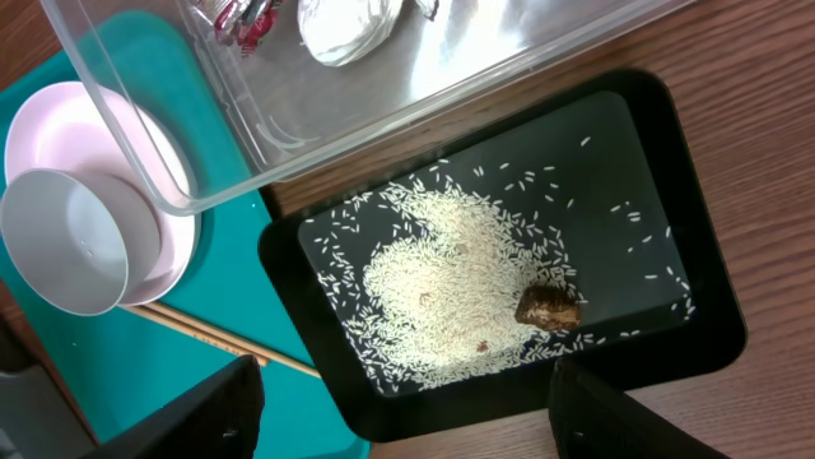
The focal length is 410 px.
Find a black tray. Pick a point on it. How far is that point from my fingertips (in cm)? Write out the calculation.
Where the fingertips would meet: at (403, 379), depth ≈ 9.5 cm
Black tray: at (694, 230), depth ≈ 24.2 cm
Forward = object depth − fingertip depth = 24.2 − 9.5 = 14.7 cm
Right of the fingertips ≈ 17.2 cm
Down from the fingertips ≈ -3.4 cm
Total distance = √(forward² + right² + down²) = √(14.7² + 17.2² + (-3.4)²) = 22.9 cm
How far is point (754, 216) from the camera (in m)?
0.25
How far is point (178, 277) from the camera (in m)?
0.34
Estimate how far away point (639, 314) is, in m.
0.28
